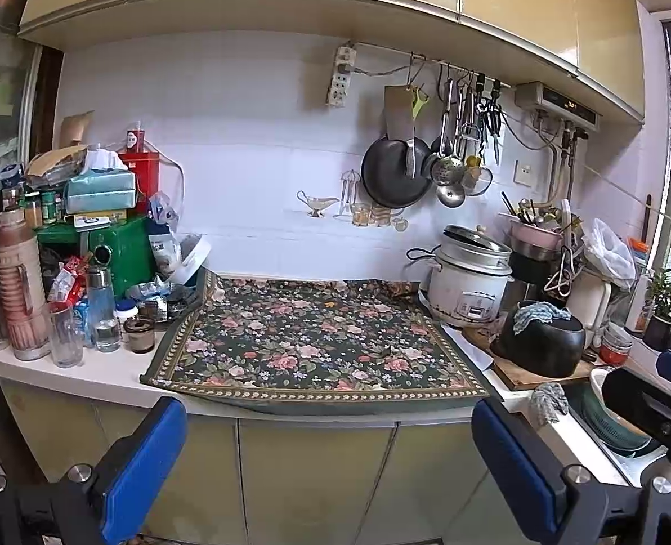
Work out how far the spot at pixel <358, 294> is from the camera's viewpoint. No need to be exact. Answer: Maybe 113 centimetres.
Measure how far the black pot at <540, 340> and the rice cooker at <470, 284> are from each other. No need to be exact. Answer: Estimated: 26 centimetres.
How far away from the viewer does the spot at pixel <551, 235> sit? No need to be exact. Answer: Estimated at 95 centimetres.
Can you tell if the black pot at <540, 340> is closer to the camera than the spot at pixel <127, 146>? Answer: Yes.
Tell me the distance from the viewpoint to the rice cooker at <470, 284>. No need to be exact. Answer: Somewhere near 91 centimetres.
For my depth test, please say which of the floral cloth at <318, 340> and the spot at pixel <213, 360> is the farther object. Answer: Looks like the floral cloth at <318, 340>.
